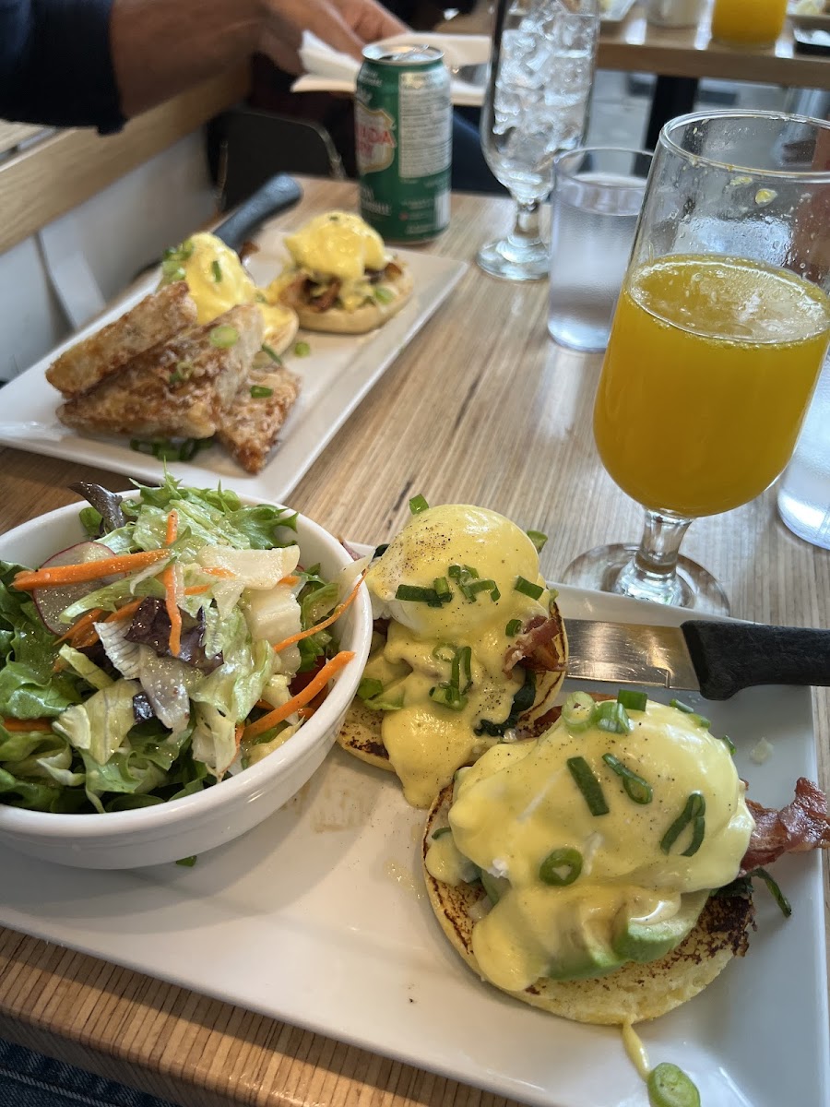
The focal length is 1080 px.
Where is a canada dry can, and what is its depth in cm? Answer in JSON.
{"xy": [404, 142], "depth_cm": 68.4}
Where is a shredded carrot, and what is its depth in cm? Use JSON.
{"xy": [87, 570], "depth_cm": 36.8}
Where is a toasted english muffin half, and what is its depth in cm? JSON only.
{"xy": [619, 984], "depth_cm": 33.4}
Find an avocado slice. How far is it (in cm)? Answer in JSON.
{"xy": [657, 932], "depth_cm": 32.5}
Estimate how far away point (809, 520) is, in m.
0.51
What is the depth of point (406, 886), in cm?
36.3
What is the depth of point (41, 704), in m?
0.35
